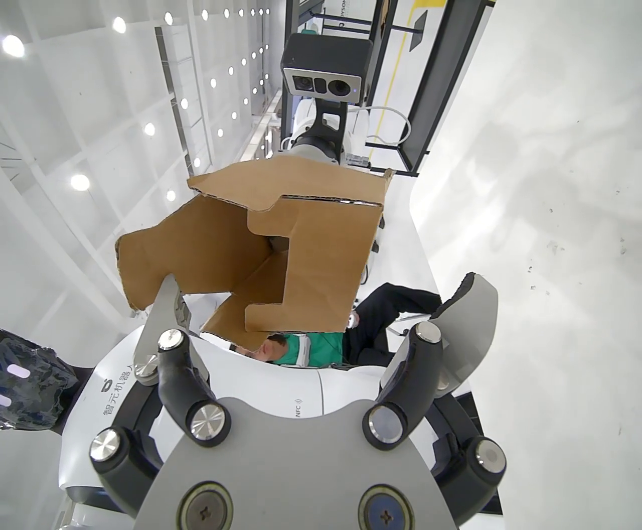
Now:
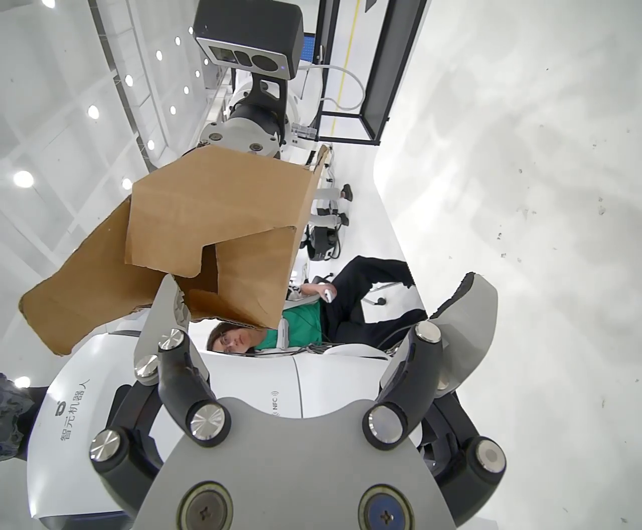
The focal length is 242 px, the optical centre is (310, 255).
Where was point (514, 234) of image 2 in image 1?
[543, 268]
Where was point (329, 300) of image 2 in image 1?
[351, 325]
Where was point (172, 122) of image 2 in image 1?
[218, 143]
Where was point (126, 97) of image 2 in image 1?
[180, 118]
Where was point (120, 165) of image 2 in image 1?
[167, 179]
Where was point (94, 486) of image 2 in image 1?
hidden
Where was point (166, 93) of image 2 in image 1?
[216, 116]
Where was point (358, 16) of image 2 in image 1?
[402, 55]
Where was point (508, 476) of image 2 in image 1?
[527, 504]
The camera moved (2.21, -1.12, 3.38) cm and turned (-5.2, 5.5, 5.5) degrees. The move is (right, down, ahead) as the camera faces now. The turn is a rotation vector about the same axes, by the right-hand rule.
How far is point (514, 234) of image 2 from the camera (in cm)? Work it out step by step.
In image 1: (543, 268)
Lens distortion: too large to triangulate
Depth by eye: about 22.6 cm
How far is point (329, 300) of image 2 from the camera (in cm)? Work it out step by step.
In image 1: (351, 325)
Lens distortion: small
Without the rotation = (351, 325) rotated by (5.2, -5.5, -5.5) degrees = (332, 298)
Disparity in x = 332 - 329 = 3 px, too small to triangulate
Depth by eye: about 120.7 cm
